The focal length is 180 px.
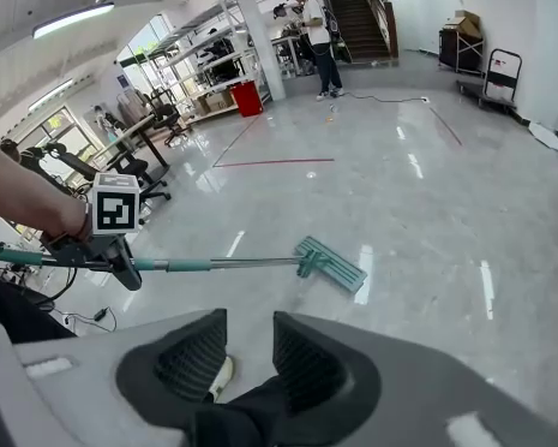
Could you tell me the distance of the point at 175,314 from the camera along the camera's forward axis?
78.9 centimetres

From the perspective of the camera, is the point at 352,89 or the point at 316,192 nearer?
the point at 316,192

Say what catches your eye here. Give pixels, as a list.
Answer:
- pale shoe (222,375)

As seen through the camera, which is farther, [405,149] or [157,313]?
[405,149]

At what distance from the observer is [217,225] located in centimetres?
114.2

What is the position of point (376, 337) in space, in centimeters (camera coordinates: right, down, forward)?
(4.7, 5.2, 7.4)

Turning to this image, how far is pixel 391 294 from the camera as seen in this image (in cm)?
67.6

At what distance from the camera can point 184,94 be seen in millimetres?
3098

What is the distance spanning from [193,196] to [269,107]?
1.990 meters

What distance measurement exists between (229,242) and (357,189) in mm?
826

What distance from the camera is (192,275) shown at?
928 mm

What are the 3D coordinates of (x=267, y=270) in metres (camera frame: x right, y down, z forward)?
(-0.056, 0.233, 0.869)

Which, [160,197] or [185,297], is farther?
[160,197]

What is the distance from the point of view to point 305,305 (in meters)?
0.729

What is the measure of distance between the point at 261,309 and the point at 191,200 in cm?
110.2

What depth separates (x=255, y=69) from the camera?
226.2 cm

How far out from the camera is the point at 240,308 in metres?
0.769

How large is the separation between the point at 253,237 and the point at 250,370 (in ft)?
2.168
